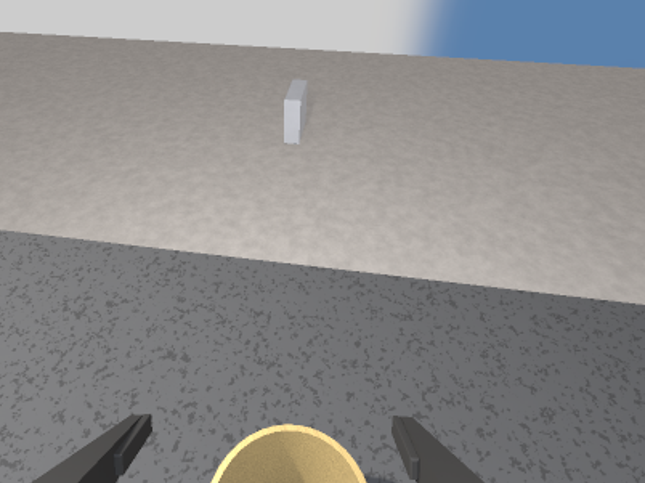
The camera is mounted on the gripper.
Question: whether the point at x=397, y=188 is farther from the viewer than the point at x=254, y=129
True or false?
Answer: False

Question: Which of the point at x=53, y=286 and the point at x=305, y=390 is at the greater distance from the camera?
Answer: The point at x=53, y=286 is more distant.

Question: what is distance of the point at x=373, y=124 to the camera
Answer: It's 274 cm away.

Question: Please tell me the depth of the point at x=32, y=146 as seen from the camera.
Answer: About 226 cm.

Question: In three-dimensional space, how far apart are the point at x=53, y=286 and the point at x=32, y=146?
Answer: About 253 cm.

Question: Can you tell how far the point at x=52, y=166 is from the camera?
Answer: Close to 211 cm.

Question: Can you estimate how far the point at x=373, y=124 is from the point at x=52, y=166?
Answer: Around 203 cm.

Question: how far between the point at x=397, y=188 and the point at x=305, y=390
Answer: Somewhere around 195 cm.

